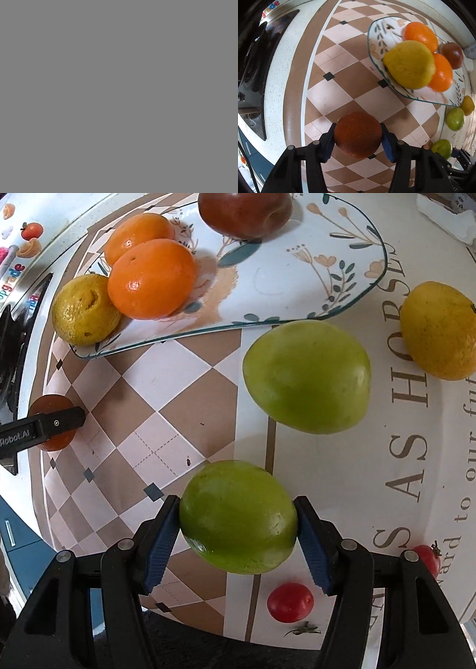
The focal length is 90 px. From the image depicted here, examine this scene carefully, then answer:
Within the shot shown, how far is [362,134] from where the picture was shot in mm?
77

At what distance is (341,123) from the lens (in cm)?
8.4

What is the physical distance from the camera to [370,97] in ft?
0.430

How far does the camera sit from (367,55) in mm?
131

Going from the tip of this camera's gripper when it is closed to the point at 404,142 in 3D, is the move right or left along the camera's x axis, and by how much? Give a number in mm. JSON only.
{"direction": "right", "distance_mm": 43}

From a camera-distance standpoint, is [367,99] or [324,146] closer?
[324,146]

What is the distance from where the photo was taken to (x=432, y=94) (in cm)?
11.7

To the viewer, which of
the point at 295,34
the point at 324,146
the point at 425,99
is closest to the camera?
the point at 324,146

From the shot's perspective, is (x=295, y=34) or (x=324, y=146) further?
(x=295, y=34)

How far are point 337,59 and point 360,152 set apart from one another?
0.429 feet

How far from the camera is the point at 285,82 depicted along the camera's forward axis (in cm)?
12.9

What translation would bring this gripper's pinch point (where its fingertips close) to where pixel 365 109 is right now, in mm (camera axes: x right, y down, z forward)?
(12, -22, 0)

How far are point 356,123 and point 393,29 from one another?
0.169 metres

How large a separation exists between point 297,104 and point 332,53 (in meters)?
0.105

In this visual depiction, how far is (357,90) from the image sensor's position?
0.429ft

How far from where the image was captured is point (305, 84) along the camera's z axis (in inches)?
5.11

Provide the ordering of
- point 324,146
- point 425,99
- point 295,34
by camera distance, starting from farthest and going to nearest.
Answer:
point 295,34, point 425,99, point 324,146

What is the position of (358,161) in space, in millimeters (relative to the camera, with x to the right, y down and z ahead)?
(1, 105, 131)

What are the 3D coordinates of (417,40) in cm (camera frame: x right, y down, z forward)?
(8.7, -8.8, 8.8)

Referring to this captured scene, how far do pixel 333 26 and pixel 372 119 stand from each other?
0.587 ft

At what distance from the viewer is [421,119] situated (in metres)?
0.132

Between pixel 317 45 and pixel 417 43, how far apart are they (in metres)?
0.153

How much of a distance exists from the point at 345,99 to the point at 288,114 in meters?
0.111

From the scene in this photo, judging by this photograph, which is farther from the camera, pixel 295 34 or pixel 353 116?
pixel 295 34

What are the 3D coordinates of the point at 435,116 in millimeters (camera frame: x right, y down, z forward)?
(158, 32, 133)

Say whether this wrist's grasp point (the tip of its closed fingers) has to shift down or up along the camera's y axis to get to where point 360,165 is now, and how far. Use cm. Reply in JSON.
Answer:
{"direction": "down", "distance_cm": 7.9}

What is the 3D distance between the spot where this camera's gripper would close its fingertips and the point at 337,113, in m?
0.033
